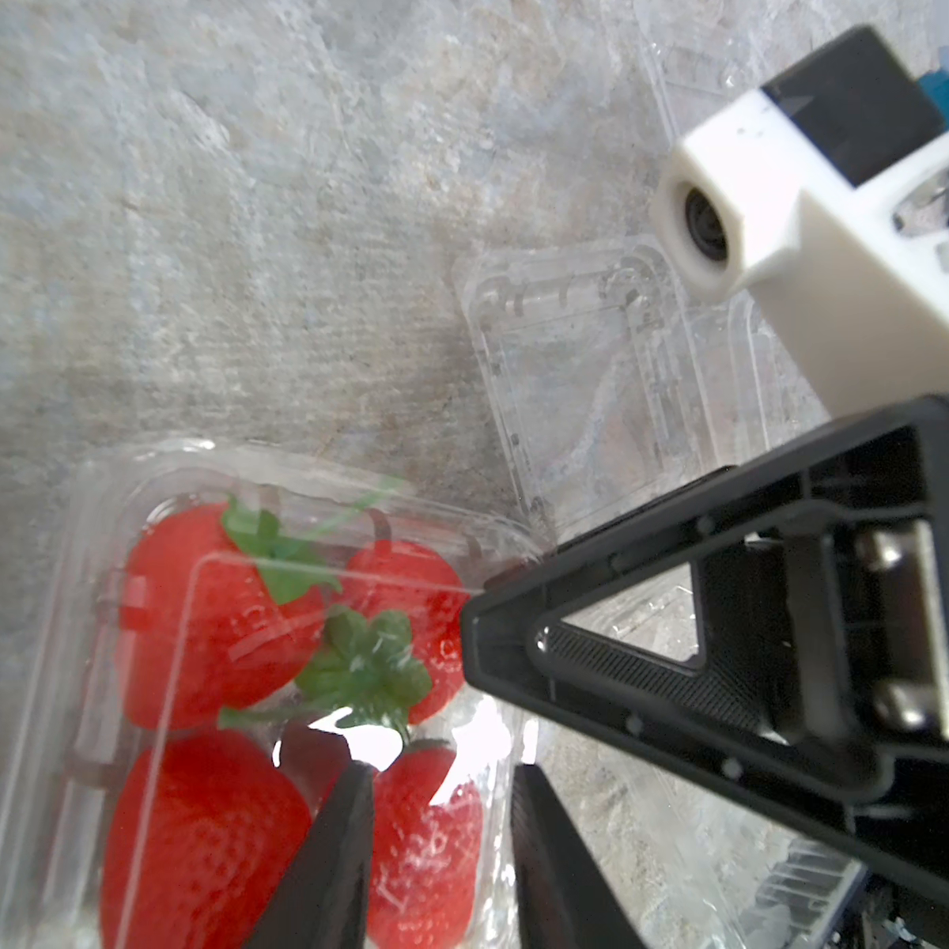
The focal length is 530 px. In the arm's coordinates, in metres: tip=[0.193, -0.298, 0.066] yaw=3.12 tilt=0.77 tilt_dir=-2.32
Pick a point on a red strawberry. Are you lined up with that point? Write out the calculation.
Red strawberry: at (226, 832)
Spot straight below the gripper: (388, 743)
Error right in the picture: about -0.034 m
Error up in the picture: about -0.005 m
Picture right, in the arm's axes = (cos(yaw), sin(yaw)) = (cos(3.12), sin(3.12)) = (-1.000, 0.022)
Picture up, in the arm's axes = (-sin(yaw), cos(yaw)) = (-0.022, -1.000)
Move = error right * picture right + error up * picture up = -0.034 * (-1.000, 0.022) + (-0.005) * (-0.022, -1.000) = (0.034, 0.004) m
Goal = tip + move = (0.193, -0.298) + (0.034, 0.004) = (0.227, -0.294) m
Distance to move = sqrt(0.034^2 + 0.004^2) = 0.034 m
Lined up (within 0.02 m)? 0.034 >= 0.02, so no
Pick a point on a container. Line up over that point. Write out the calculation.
Container: at (205, 607)
Spot straight below the gripper: (388, 743)
Error right in the picture: about -0.037 m
Error up in the picture: about 0.029 m
Picture right, in the arm's axes = (cos(yaw), sin(yaw)) = (cos(3.12), sin(3.12)) = (-1.000, 0.022)
Picture up, in the arm's axes = (-sin(yaw), cos(yaw)) = (-0.022, -1.000)
Move = error right * picture right + error up * picture up = -0.037 * (-1.000, 0.022) + 0.029 * (-0.022, -1.000) = (0.036, -0.030) m
Goal = tip + move = (0.193, -0.298) + (0.036, -0.030) = (0.229, -0.328) m
Distance to move = sqrt(0.036^2 + (-0.030)^2) = 0.047 m
Already lined up (within 0.02 m)? 0.047 >= 0.02, so no
